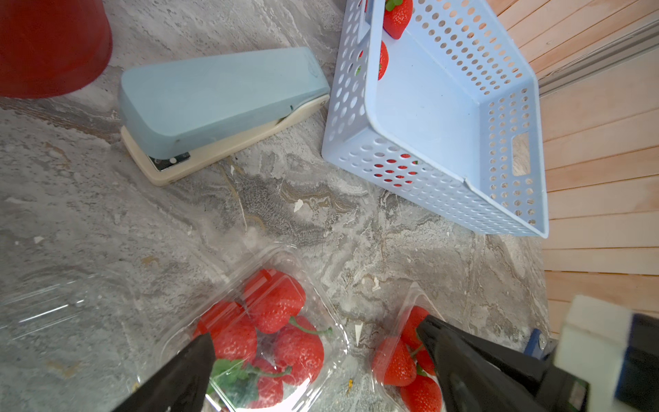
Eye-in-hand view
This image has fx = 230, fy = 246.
In this image, how far are the gripper's fingertips from the container at (436, 132) in m? Round it. Just the number.
Answer:
0.33
